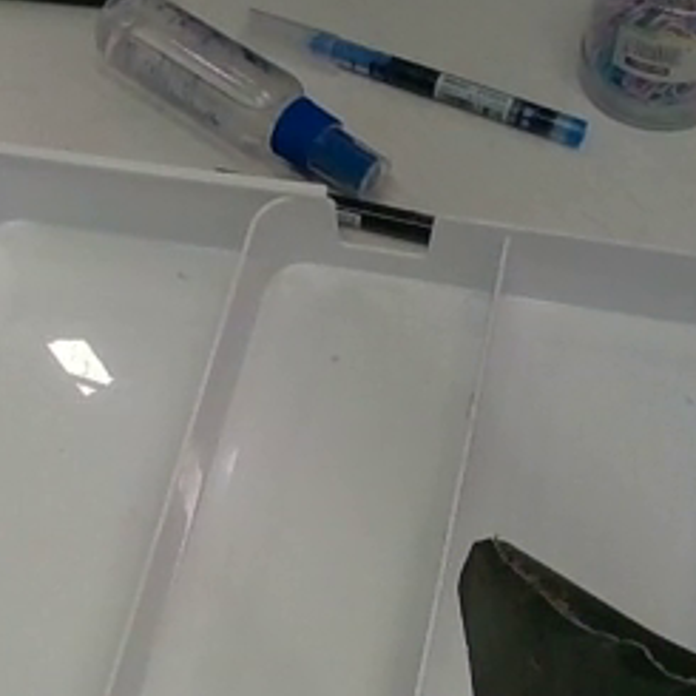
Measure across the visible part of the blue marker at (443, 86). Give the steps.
Actual size ≈ 13.9 cm
Edge pixels: (259, 24), (584, 135)
Size in pixels = √((584 - 259)² + (135 - 24)²) = 343 px
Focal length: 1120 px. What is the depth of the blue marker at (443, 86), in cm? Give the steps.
Depth = focal length × actual size / size in pixels = 1120 × 13.9 / 343 = 45.4 cm
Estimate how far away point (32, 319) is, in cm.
39.9
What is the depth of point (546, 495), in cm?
34.5
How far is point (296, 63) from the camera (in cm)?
44.1
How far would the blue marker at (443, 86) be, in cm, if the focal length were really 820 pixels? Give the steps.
Depth = focal length × actual size / size in pixels = 820 × 13.9 / 343 = 33.2 cm
